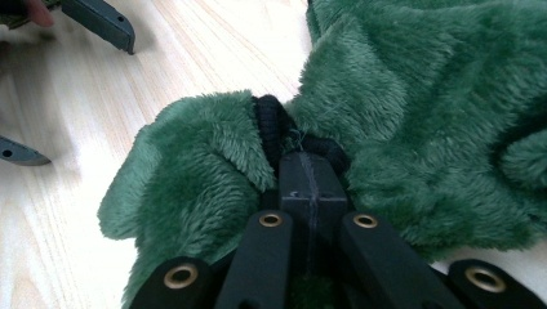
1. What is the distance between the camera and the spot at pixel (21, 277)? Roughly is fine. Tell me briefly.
Measured from the camera, the spot at pixel (21, 277) is 5 in away.
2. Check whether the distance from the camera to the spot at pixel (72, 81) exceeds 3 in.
Yes
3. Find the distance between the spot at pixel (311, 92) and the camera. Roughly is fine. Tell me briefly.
The range from the camera to the spot at pixel (311, 92) is 4 in.
